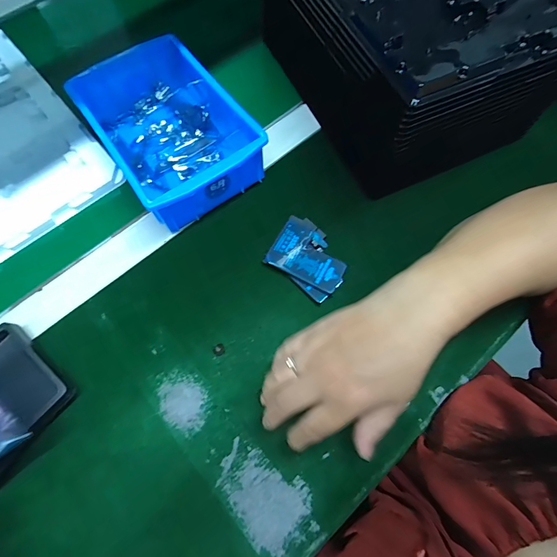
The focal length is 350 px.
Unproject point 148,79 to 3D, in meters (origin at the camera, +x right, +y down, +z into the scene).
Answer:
(-0.154, -0.236, 0.420)

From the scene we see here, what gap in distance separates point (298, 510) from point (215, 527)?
0.066m

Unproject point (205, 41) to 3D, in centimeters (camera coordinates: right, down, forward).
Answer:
(-10.7, -34.7, 51.8)

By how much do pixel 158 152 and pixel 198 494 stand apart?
34.5 centimetres

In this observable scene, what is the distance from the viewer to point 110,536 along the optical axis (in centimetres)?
27.5

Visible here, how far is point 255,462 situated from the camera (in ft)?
0.965

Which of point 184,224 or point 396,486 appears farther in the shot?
point 184,224

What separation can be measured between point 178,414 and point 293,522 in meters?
0.126

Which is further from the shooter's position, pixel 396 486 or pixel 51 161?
pixel 51 161

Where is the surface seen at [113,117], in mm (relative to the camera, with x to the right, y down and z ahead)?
(-197, -193, 423)

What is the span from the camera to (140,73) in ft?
1.350

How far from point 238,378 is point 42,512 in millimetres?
185

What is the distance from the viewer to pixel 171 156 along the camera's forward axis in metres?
0.395

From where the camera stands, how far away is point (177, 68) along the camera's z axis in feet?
1.386

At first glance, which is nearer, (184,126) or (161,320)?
(161,320)

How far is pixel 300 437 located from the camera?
262 mm

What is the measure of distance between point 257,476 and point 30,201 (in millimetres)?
367

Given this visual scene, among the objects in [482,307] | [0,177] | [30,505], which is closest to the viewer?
[482,307]

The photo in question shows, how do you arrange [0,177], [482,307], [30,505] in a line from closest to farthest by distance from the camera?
[482,307], [30,505], [0,177]

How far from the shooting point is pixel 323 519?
27.8 cm

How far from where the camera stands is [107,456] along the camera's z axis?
29.8cm

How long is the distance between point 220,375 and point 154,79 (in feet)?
1.162

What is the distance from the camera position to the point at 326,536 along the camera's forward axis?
0.901 feet
